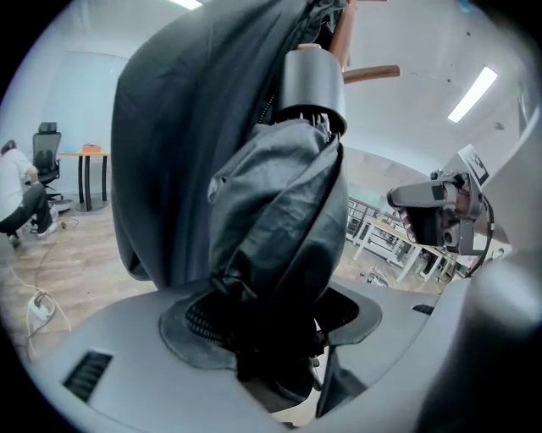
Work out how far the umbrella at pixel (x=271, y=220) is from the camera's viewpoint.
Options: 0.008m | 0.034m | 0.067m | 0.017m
0.067m
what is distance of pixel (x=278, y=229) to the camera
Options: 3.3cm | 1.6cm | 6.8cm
6.8cm
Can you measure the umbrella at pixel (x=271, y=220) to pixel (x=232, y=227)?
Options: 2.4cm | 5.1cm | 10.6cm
2.4cm
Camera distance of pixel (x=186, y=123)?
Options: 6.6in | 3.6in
3.6in
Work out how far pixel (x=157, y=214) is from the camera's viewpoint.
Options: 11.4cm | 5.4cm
11.4cm
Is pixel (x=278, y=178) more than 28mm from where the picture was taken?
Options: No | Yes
Yes
